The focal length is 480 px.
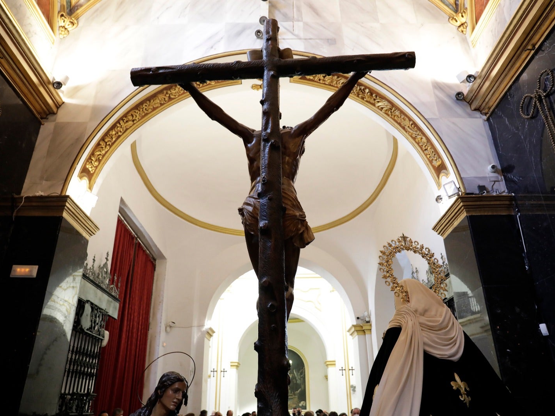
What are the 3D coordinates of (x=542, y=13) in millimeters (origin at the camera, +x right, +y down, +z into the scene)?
(2400, -1761, 4280)

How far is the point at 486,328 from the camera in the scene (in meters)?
4.57

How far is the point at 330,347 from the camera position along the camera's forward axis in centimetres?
1777

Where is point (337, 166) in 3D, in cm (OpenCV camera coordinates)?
(123, -86, 977)

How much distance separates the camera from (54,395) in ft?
15.5

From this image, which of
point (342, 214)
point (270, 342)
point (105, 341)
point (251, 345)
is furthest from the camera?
point (251, 345)

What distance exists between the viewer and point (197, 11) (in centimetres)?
631

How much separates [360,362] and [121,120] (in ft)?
25.3

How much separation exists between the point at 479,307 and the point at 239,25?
443cm

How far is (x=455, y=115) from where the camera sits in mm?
5643

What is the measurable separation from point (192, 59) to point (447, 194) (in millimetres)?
3464

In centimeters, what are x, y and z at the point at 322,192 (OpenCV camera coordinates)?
(99, -34, 1053)

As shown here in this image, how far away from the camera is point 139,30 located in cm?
622

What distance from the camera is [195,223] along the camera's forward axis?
427 inches

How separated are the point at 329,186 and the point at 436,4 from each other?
15.3 feet

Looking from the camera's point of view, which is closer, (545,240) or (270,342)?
(270,342)

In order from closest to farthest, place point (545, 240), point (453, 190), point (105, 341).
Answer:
1. point (545, 240)
2. point (453, 190)
3. point (105, 341)

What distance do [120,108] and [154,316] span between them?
5557mm

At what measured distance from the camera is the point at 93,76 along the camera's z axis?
591cm

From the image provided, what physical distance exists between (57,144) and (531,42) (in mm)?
5111

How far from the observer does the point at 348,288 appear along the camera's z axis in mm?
11181

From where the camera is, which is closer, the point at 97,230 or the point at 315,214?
the point at 97,230

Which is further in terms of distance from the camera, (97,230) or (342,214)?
(342,214)
